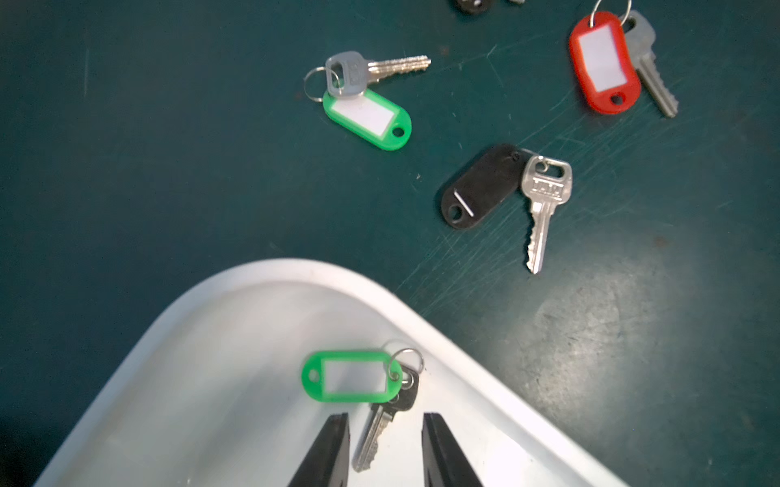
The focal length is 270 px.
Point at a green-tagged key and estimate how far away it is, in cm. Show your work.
Location: (347, 376)
Opposite edges: (301, 375), (401, 377)
Size in the image = sqrt((401 - 301)^2 + (377 - 375)^2) = 100 px
Actual size: about 4.5 cm
Distance = focal length * actual size / size in the image = 270 * 4.5 / 100 = 12.2 cm
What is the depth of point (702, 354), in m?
0.128
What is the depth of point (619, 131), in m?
0.132
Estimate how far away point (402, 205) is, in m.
0.135
